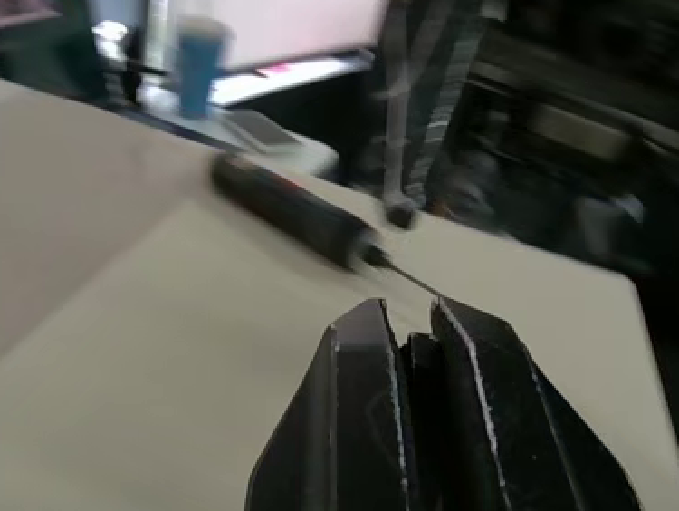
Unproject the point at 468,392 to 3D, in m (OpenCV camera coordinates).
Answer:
(0.013, 0.014, 0.071)

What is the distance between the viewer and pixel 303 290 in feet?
1.641

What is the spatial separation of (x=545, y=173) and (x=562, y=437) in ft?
0.324

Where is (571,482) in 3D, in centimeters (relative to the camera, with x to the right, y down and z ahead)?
(2.1, 2.0, 6.3)

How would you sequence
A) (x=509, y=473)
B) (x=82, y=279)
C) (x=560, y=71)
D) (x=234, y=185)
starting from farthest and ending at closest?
(x=234, y=185)
(x=82, y=279)
(x=560, y=71)
(x=509, y=473)

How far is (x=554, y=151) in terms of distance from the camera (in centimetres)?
15.3

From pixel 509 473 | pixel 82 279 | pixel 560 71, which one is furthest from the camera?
pixel 82 279

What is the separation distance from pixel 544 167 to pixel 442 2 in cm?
4.2

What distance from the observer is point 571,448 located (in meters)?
0.066

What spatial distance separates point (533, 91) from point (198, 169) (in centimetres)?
51.8

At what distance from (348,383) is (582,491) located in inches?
0.97

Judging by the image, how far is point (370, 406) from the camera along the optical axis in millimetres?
70

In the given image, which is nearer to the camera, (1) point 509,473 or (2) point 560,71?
(1) point 509,473

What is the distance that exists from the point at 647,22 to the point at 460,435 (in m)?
0.100

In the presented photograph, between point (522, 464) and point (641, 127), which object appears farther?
point (641, 127)

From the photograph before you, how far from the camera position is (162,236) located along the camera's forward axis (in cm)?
51.9

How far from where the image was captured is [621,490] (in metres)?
0.064

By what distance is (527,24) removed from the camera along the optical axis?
0.140m

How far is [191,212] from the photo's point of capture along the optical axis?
55.9cm

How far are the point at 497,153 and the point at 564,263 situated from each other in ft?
1.676

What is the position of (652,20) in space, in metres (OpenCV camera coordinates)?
(0.059, -0.044, 0.133)

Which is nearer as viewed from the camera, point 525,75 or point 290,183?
point 525,75

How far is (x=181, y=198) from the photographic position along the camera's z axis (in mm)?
578
